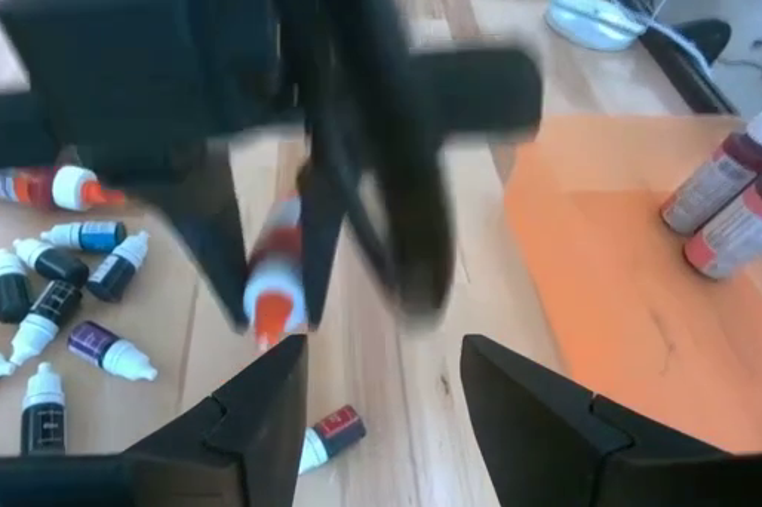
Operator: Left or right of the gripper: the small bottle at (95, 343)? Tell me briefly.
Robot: Left, no doubt.
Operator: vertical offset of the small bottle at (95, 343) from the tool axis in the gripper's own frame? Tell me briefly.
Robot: The gripper should go 0.068 m down.
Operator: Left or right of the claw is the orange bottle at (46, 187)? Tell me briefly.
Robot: Confirmed: left.
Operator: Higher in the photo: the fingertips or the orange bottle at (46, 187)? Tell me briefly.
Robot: In the photo, the orange bottle at (46, 187) appears higher than the fingertips.
